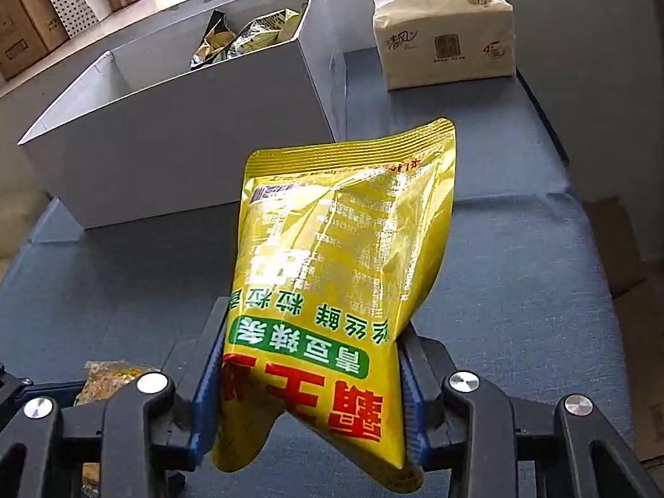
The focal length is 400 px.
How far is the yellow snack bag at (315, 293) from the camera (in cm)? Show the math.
True span ≈ 5.0 cm
Opposite edges: (233, 284), (418, 305)
Apparent span = √((418 - 233)² + (305 - 284)²) = 186 px
Distance from the camera = focal length × true span / apparent span = 400 × 5.0 / 186 = 10.8 cm
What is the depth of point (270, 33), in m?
0.30
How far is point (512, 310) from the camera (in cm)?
18.9
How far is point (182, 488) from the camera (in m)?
0.17
